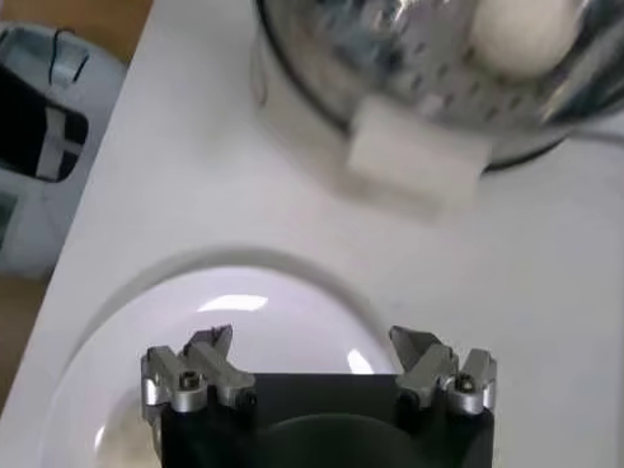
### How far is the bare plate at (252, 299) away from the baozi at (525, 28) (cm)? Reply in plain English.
Between the bare plate at (252, 299) and the baozi at (525, 28), the distance is 30.6 centimetres.

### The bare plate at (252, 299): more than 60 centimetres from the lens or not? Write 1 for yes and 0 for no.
0

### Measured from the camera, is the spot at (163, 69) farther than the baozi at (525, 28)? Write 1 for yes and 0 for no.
1

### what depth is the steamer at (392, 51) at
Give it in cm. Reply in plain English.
The steamer at (392, 51) has a depth from the camera of 32.0 centimetres.

